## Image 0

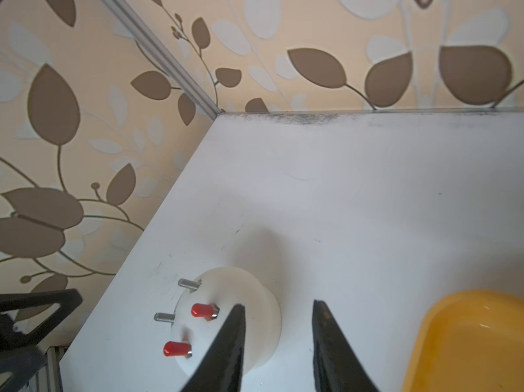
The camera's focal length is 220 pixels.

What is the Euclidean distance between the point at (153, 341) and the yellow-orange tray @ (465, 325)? It's about 0.466 m.
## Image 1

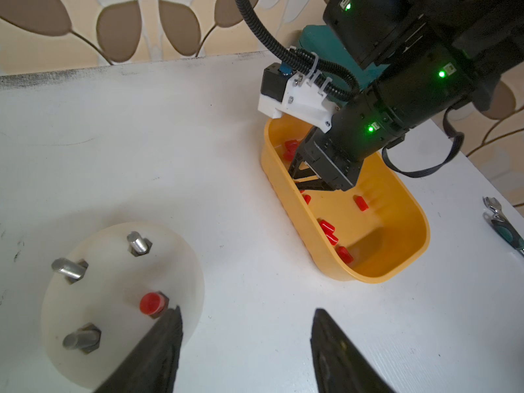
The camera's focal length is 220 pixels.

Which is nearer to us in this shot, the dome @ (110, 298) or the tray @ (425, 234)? It looks like the dome is nearer.
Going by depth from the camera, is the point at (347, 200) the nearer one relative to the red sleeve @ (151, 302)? No.
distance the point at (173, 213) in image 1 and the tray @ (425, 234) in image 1 Somewhere around 0.329 m.
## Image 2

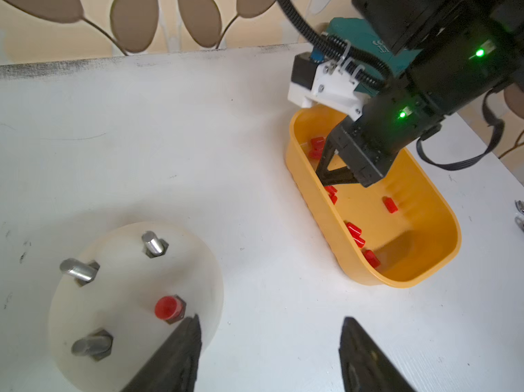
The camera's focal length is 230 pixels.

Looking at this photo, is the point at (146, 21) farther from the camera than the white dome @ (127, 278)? Yes.
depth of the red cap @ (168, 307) About 0.126 m from the camera.
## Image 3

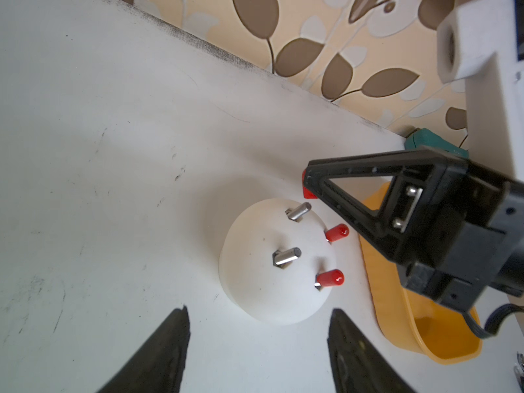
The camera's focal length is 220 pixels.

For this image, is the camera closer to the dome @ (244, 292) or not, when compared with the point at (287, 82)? Yes.
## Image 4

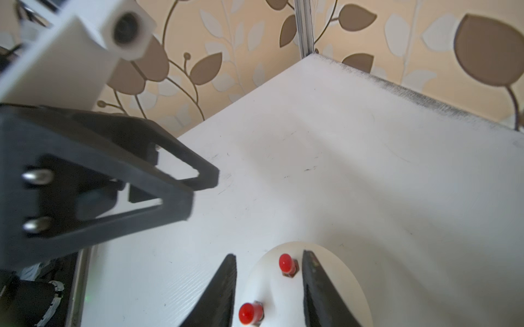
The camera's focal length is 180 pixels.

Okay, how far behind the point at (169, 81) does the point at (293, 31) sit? Around 0.092 m deeper.
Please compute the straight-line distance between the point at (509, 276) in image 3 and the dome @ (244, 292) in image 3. Looks like 0.165 m.
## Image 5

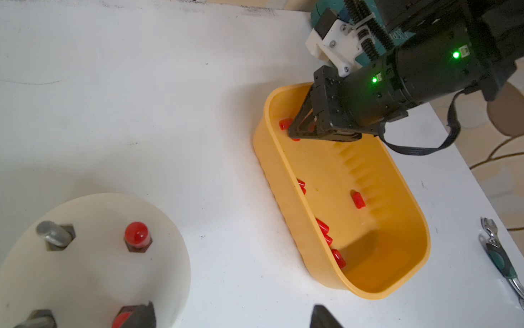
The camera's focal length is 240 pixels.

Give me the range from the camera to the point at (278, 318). Around 0.256 m.
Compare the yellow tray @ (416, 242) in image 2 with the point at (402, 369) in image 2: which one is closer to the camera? The point at (402, 369) in image 2 is closest.
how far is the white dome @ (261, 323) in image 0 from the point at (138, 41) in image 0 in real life ~0.673 m
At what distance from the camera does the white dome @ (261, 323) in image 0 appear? 0.255 m.
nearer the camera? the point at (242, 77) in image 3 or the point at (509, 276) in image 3 I'd say the point at (509, 276) in image 3.
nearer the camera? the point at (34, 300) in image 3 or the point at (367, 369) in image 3 The point at (367, 369) in image 3 is closer to the camera.
